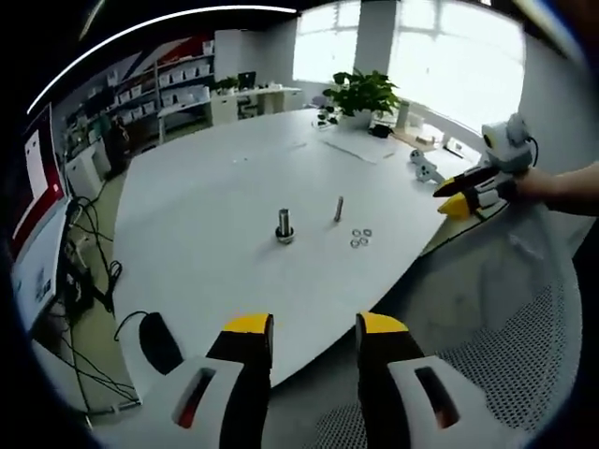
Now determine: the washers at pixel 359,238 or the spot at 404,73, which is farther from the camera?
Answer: spot at 404,73
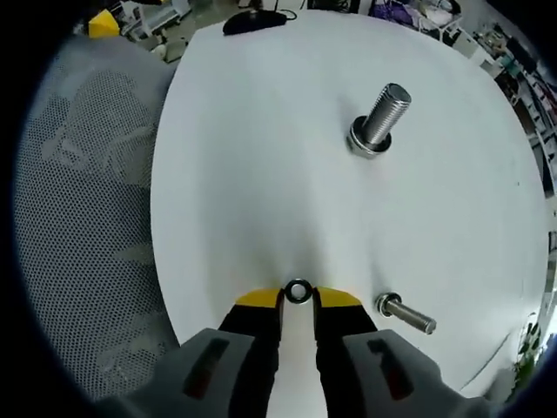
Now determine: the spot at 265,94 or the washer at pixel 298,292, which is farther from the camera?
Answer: spot at 265,94
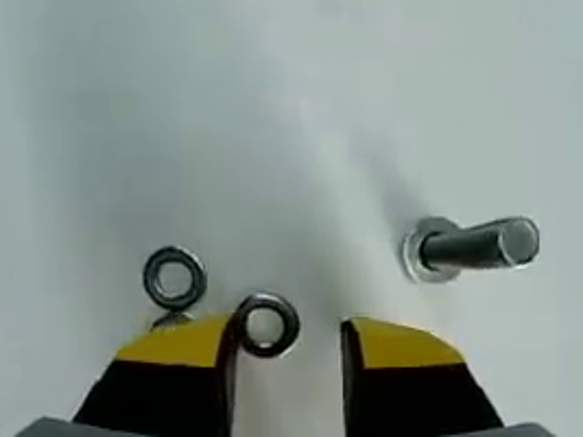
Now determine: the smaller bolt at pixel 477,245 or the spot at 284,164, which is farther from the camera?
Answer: spot at 284,164
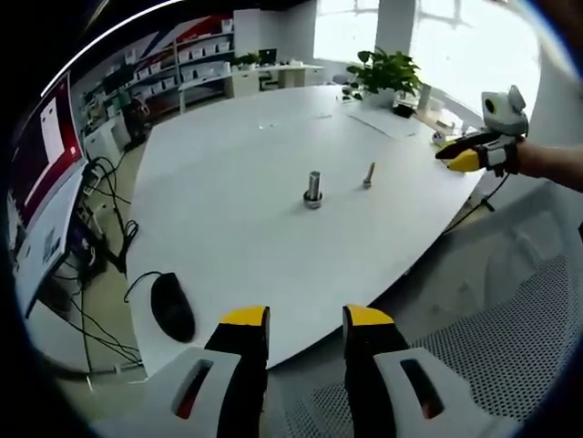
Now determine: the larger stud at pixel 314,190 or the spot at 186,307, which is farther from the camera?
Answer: larger stud at pixel 314,190
